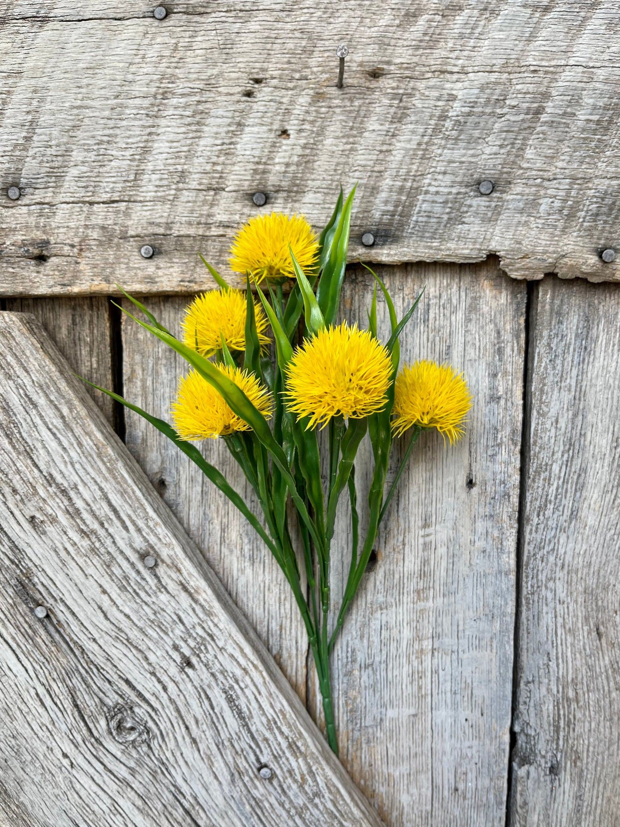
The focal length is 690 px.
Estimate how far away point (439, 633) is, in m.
0.497
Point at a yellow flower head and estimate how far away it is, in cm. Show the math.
Pixel: (338, 375)
Opposite edges: (287, 400), (387, 351)
Size in pixels = √((387 − 287)² + (400 − 351)²) = 111 px
True size ≈ 6.4 cm
Depth = focal length × true size / size in pixels = 690 × 6.4 / 111 = 39.8 cm
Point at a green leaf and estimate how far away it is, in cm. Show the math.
Pixel: (241, 411)
Opposite edges: (125, 310), (321, 548)
Size in pixels = √((321 − 125)² + (548 − 310)²) = 308 px
True size ≈ 18.3 cm
Depth = focal length × true size / size in pixels = 690 × 18.3 / 308 = 41.0 cm
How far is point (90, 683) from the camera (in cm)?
49.0
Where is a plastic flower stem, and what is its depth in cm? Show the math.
Pixel: (400, 470)
Opposite edges: (378, 522), (418, 425)
Size in pixels = √((418 − 378)² + (522 − 425)²) = 105 px
True size ≈ 6.9 cm
Depth = focal length × true size / size in pixels = 690 × 6.9 / 105 = 45.3 cm
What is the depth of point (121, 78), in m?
0.474
